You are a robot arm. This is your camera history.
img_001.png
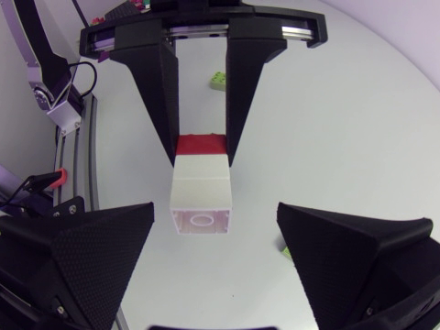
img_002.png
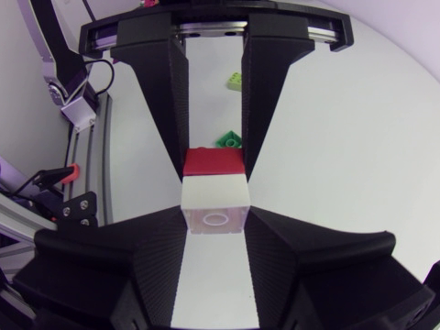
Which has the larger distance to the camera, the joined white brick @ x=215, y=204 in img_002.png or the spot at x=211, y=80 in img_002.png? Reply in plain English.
Checking the joined white brick @ x=215, y=204 in img_002.png against the spot at x=211, y=80 in img_002.png, the farther from the camera turns out to be the spot at x=211, y=80 in img_002.png.

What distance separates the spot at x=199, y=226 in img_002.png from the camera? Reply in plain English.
Looking through the camera, the spot at x=199, y=226 in img_002.png is about 4.4 inches away.

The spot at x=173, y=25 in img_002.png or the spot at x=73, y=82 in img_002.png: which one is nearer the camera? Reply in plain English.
Of the spot at x=173, y=25 in img_002.png and the spot at x=73, y=82 in img_002.png, the lower depth value goes to the spot at x=173, y=25 in img_002.png.

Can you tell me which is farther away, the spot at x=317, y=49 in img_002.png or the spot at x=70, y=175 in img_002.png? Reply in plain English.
Of the spot at x=317, y=49 in img_002.png and the spot at x=70, y=175 in img_002.png, the one farther from the camera is the spot at x=317, y=49 in img_002.png.

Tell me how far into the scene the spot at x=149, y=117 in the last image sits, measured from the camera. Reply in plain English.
The range from the camera to the spot at x=149, y=117 in the last image is 15.0 inches.

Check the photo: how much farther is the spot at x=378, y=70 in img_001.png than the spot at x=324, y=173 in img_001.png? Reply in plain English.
Seen from the camera, the spot at x=378, y=70 in img_001.png lies further off than the spot at x=324, y=173 in img_001.png by about 3.3 inches.

